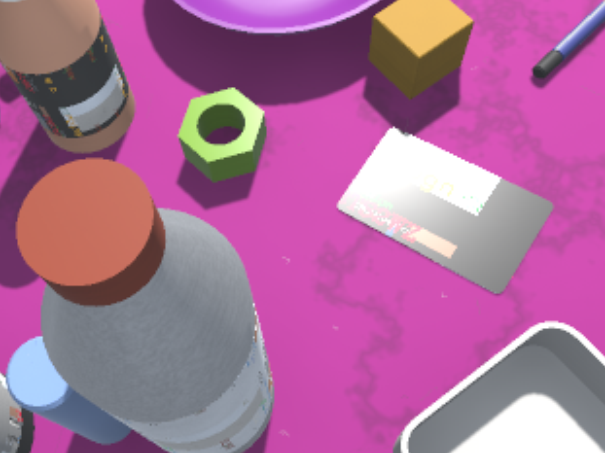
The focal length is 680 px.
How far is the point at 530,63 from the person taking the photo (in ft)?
1.23

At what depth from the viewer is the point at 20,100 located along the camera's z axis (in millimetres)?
375

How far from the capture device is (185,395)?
0.579 feet

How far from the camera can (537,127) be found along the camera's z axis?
14.15 inches

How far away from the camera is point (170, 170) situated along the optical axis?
354 mm

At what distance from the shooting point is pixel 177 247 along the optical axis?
6.46 inches
